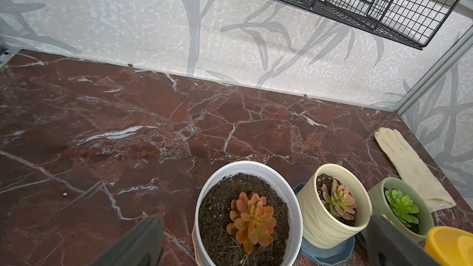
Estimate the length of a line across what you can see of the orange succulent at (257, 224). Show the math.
True size: about 5.1 cm
Endpoints: (232, 219), (272, 227)
Size in pixels = sqrt((272 - 232)^2 + (227 - 219)^2) = 41 px
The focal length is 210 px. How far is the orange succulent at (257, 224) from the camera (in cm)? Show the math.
Distance = focal length * true size / size in pixels = 210 * 5.1 / 41 = 26.1 cm
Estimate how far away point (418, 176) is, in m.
0.596
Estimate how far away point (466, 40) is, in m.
0.673
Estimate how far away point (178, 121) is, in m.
0.449
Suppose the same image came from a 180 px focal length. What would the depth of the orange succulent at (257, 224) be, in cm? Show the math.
Distance = focal length * true size / size in pixels = 180 * 5.1 / 41 = 22.4 cm
